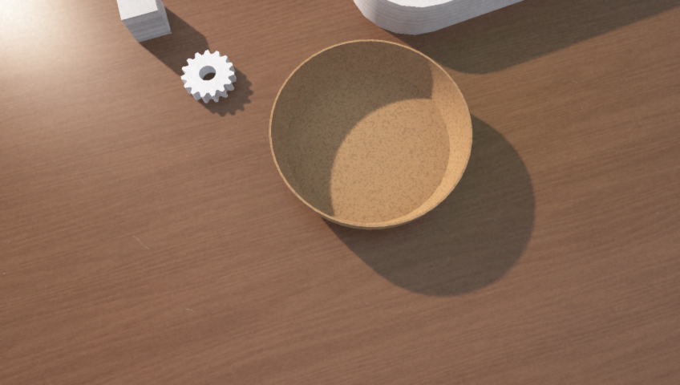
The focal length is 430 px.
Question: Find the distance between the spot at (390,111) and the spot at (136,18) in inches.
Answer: 6.7

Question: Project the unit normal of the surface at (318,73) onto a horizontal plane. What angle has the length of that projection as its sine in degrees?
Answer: 69

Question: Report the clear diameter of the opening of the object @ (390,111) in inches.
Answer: 4.4

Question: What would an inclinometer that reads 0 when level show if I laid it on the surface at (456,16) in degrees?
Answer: 90

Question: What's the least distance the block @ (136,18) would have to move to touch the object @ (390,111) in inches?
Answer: 3.8

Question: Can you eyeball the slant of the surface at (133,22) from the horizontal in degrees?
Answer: 90

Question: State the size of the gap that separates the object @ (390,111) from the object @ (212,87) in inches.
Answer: 1.5

